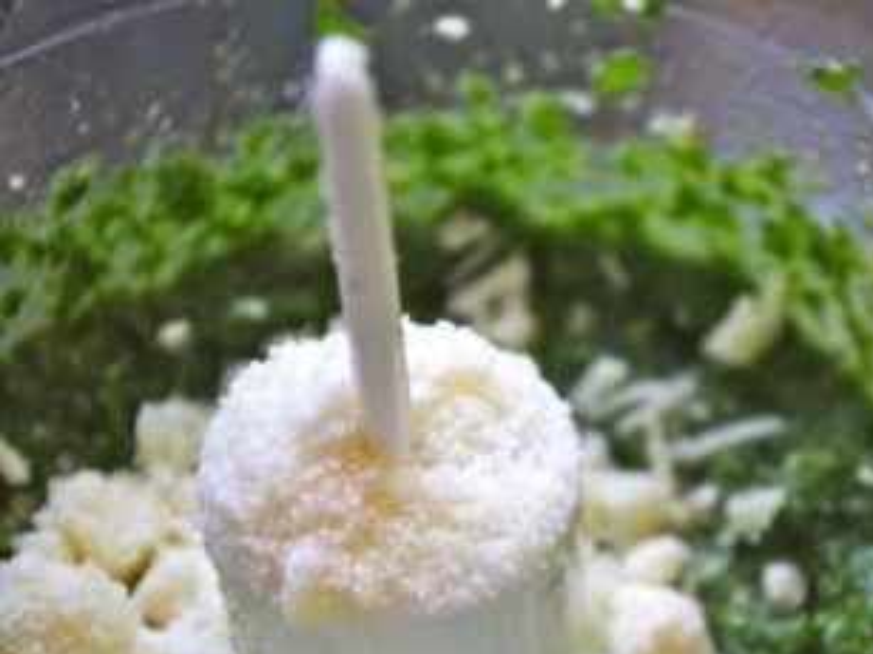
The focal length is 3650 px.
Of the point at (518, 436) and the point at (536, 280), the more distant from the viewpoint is the point at (536, 280).
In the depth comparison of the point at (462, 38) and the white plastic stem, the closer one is the white plastic stem.
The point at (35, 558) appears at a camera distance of 0.472 meters.
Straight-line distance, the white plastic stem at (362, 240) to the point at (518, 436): 0.045 meters.
